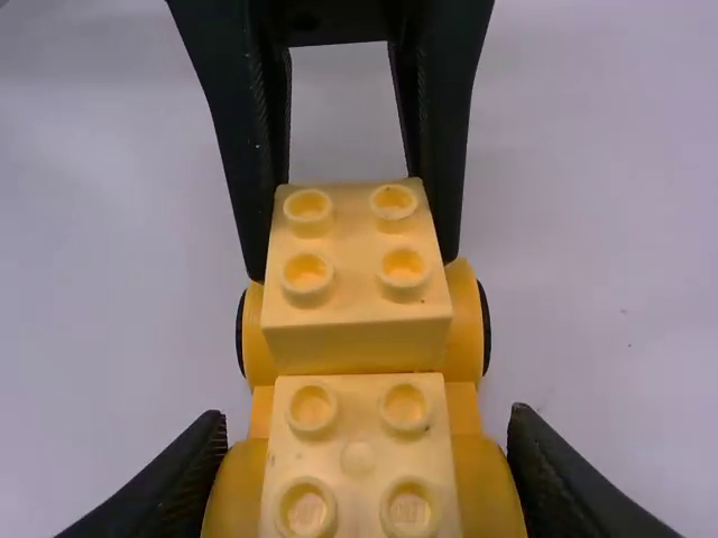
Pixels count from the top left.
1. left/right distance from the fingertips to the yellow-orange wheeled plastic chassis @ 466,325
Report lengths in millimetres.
About 22 mm right.
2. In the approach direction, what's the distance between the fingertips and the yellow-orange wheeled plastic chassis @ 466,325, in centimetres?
Approximately 1.2 cm.
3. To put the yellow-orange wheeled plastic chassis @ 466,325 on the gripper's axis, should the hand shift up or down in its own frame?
Go up.
